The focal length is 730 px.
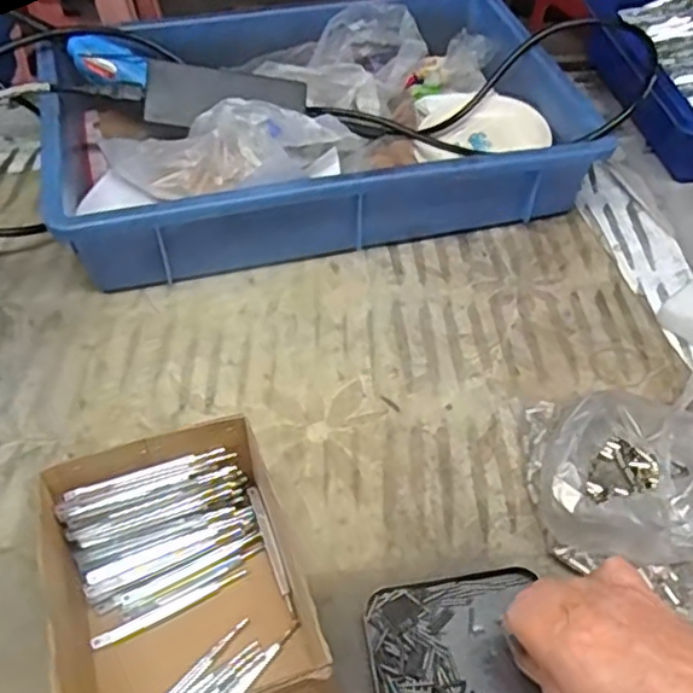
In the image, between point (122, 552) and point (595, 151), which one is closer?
point (122, 552)

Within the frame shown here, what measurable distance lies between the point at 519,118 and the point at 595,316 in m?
0.22

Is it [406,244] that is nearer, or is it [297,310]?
[297,310]

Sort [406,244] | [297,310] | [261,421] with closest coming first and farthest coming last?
[261,421] < [297,310] < [406,244]

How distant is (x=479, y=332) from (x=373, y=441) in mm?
128

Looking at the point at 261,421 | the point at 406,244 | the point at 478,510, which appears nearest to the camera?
the point at 478,510

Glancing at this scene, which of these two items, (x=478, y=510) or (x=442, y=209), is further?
(x=442, y=209)

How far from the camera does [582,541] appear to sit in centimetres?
39.5

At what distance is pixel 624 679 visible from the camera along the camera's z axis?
0.932 feet

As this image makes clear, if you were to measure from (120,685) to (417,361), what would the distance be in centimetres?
27.5

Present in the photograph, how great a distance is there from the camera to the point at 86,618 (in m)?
0.38

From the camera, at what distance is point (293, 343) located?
0.53 metres

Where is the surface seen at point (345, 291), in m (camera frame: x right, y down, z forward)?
(0.000, -0.042, 0.568)

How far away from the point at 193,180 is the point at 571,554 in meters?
0.38

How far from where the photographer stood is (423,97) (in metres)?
0.72

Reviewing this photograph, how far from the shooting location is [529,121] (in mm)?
665

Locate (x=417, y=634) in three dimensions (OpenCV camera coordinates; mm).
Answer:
(37, 152, 380)

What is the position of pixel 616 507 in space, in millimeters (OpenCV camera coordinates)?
(146, 87, 387)

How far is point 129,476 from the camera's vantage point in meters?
0.39

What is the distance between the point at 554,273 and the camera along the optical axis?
0.59 m

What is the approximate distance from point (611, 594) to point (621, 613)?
1.6 centimetres

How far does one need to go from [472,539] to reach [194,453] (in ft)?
0.55

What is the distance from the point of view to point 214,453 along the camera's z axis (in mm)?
407
